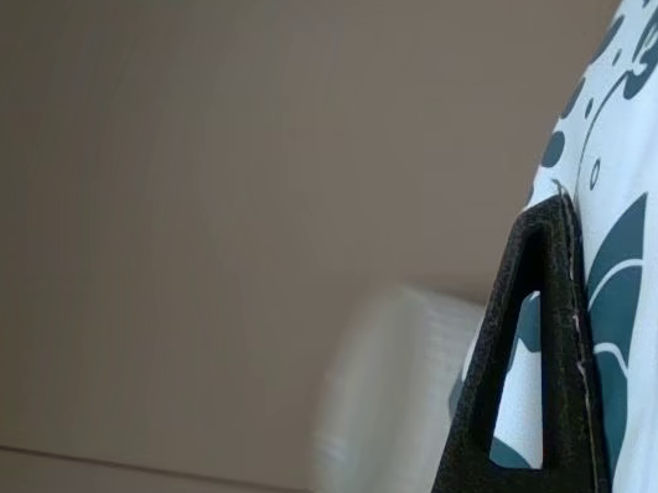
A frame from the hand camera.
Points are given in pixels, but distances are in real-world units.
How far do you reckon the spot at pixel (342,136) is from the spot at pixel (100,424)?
about 16.0 cm
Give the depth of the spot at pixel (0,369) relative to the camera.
about 35.5 cm
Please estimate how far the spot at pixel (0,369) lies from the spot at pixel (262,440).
about 10.9 cm
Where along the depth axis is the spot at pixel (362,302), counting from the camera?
about 38.8 cm
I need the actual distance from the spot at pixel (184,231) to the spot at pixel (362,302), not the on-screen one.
about 8.5 cm
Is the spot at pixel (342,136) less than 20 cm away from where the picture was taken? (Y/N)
N
